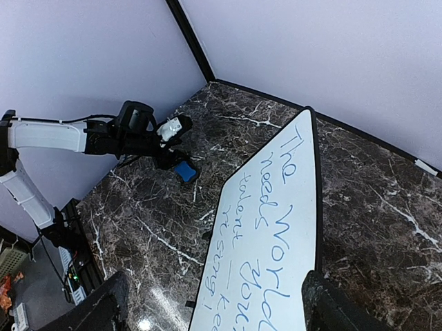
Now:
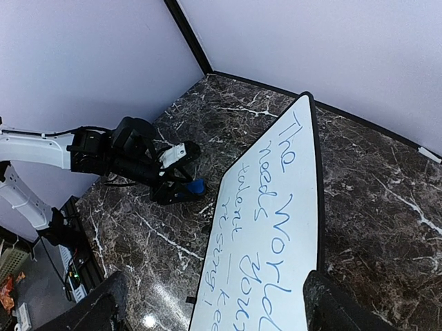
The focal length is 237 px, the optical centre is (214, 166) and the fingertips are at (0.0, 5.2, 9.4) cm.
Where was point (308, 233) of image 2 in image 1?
[307, 242]
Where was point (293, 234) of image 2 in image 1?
[293, 243]
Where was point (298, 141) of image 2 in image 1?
[299, 154]
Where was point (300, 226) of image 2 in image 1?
[299, 236]
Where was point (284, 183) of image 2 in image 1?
[285, 194]
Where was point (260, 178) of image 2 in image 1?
[261, 188]
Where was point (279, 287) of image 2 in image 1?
[278, 293]
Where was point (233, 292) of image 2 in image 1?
[233, 296]
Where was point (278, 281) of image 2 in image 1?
[278, 286]
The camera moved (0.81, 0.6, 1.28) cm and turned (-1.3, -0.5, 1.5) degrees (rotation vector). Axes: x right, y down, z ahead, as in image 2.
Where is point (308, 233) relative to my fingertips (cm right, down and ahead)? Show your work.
In image 1: (307, 242)
Lens distortion: too large to triangulate
Depth ≈ 20.1 cm
Right of the camera ≈ 8.7 cm
Down from the camera ≈ 6.2 cm
From the fingertips = (right, down, depth) - fingertips = (8.7, 6.2, 20.1) - (0.0, 5.2, 9.4) = (8.7, 1.0, 10.7) cm
If I closed now, would that point be between the fingertips? no
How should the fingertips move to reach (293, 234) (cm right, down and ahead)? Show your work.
In image 1: (293, 243)
Lens distortion: small
Corrected for the turn = (293, 243) rotated by (1.3, 0.5, -1.5) degrees = (297, 235)
Parallax in x = 297 - 293 = 4 px, too small to triangulate
Depth ≈ 22.1 cm
Right of the camera ≈ 7.9 cm
Down from the camera ≈ 6.9 cm
From the fingertips = (right, down, depth) - fingertips = (7.9, 6.9, 22.1) - (0.0, 5.2, 9.4) = (7.9, 1.7, 12.7) cm
If I closed now, would that point be between the fingertips? no
